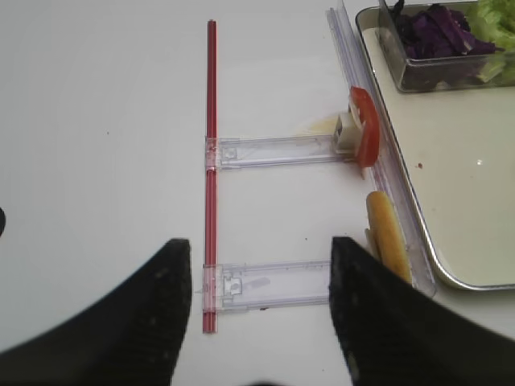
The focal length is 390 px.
How far should the end effector advance along its axis to be level with the tray at 453,137?

29.6 cm

Estimate how far the tray at 453,137 sits to the left or right of the gripper tips.

right: 20.6 cm

